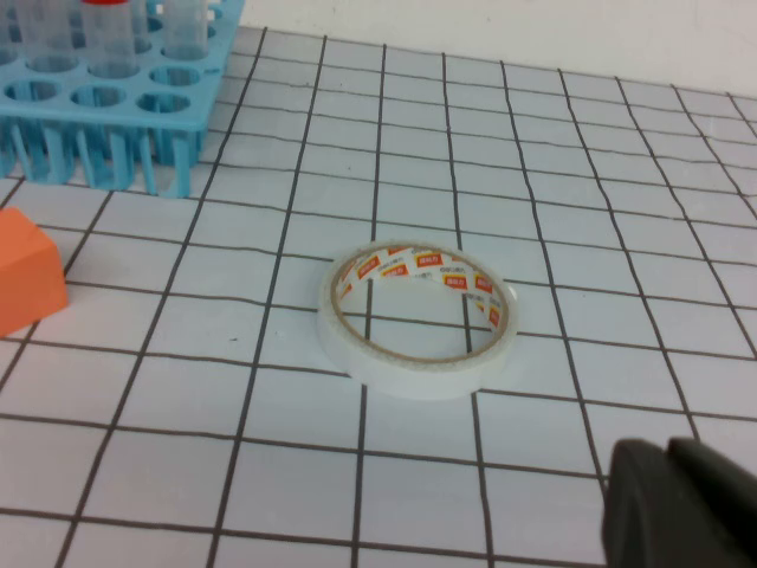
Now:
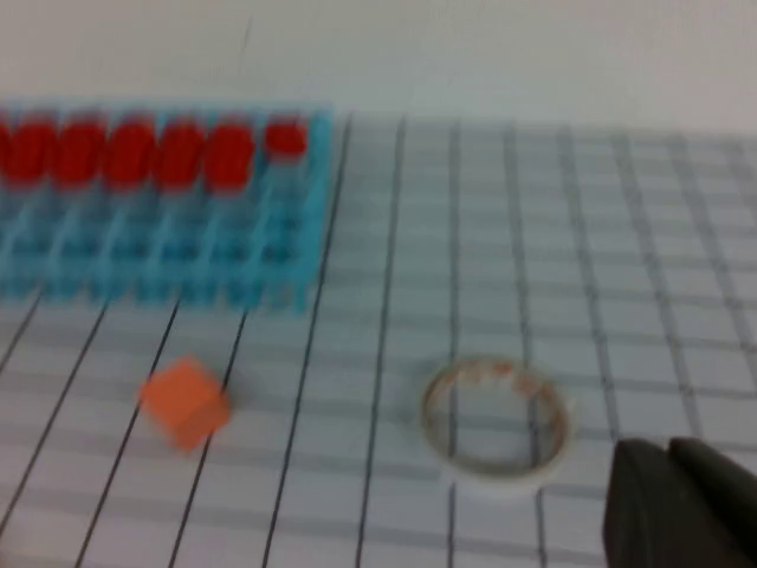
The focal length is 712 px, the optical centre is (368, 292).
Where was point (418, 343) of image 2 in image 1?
[330, 233]
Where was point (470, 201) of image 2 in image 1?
[397, 108]
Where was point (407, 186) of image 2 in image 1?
[326, 89]
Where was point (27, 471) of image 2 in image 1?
out of view
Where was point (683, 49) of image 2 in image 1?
out of view
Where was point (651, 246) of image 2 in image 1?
[598, 163]
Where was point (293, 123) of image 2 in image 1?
out of view
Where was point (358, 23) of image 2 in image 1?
out of view
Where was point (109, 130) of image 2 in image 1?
out of view
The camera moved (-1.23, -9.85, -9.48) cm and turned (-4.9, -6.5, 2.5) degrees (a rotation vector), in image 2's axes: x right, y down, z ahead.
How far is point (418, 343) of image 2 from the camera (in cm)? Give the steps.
Same point in image 1: (330, 233)
Lens distortion: small
Corrected for the turn = (330, 233) rotated by (4.9, 6.5, -2.5) degrees = (407, 171)
Disparity in y = 171 - 343 = -172 px
Pixels from centre = 171 - 292 = -121 px
Depth = (focal length · move down - pixels from centre · move ahead) / disparity = (712 · (-9.85) - (-121) · (-9.48)) / (-172) = (-7013.2 - 1147.08) / (-172) = -8160.28 / (-172) = 47.4 cm
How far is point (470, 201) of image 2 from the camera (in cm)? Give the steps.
Same point in image 1: (397, 108)
Lens distortion: small
Corrected for the turn = (397, 108) rotated by (4.9, 6.5, -2.5) degrees = (471, 36)
Disparity in y = 36 - 201 = -165 px
Pixels from centre = 36 - 292 = -256 px
Depth = (focal length · move down - pixels from centre · move ahead) / disparity = (712 · (-9.85) - (-256) · (-9.48)) / (-165) = (-7013.2 - 2426.88) / (-165) = -9440.08 / (-165) = 57.2 cm
